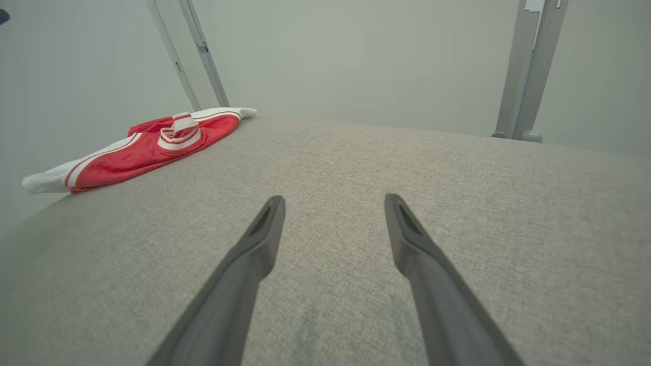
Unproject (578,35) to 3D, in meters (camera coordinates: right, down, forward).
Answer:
(0.432, -0.250, 0.404)

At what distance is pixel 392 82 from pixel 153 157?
0.54m

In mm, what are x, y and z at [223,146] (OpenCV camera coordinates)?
(-157, -55, 386)

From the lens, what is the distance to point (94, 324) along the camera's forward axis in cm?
16.8

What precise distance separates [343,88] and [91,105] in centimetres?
75.7

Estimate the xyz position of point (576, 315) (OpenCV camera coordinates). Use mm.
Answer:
(120, 64, 114)

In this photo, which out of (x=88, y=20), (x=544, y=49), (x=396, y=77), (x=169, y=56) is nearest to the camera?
(x=544, y=49)

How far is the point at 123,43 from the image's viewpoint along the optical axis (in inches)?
29.84

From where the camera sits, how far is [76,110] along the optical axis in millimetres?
704

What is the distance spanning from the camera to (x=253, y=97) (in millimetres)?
967

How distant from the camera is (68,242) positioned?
256 mm

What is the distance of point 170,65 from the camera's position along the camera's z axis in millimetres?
881

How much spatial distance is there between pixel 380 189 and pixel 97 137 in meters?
0.94

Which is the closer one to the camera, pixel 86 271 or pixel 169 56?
pixel 86 271

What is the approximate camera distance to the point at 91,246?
0.24 metres

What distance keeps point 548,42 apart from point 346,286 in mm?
573

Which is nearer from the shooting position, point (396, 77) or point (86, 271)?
point (86, 271)

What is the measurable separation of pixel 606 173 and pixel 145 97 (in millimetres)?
1098

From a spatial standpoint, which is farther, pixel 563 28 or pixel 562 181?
pixel 563 28

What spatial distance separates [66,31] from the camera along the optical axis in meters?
0.65

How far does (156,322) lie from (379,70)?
65.0 centimetres

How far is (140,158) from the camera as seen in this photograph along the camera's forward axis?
0.36m

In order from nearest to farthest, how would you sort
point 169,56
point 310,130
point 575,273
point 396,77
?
point 575,273 < point 310,130 < point 396,77 < point 169,56
